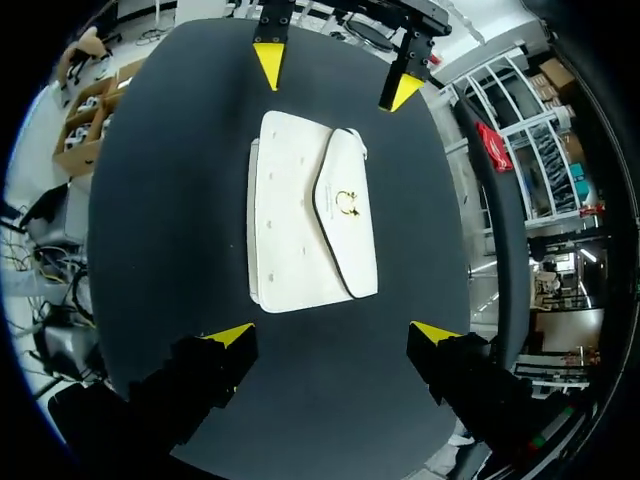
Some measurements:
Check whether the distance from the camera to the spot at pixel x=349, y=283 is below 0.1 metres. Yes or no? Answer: No.
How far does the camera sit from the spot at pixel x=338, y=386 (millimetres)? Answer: The camera is 245 millimetres from the spot at pixel x=338, y=386.
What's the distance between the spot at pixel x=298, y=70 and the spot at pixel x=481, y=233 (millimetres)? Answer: The distance is about 2668 millimetres.
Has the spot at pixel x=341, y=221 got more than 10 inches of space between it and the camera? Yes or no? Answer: No.
